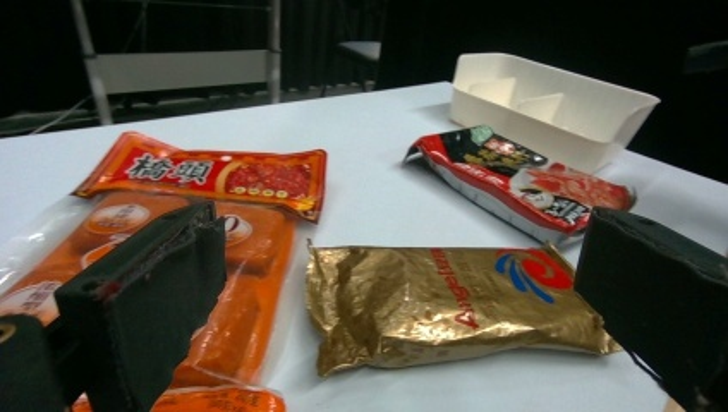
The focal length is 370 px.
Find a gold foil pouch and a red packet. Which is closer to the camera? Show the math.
Gold foil pouch: pixel (412, 306), depth ≈ 20.3 cm
Red packet: pixel (273, 179), depth ≈ 32.3 cm
Compare the depths: 20.3 < 32.3
Closer: gold foil pouch
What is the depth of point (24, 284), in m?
0.18
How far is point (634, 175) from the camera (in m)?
0.48
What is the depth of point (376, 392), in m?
0.18
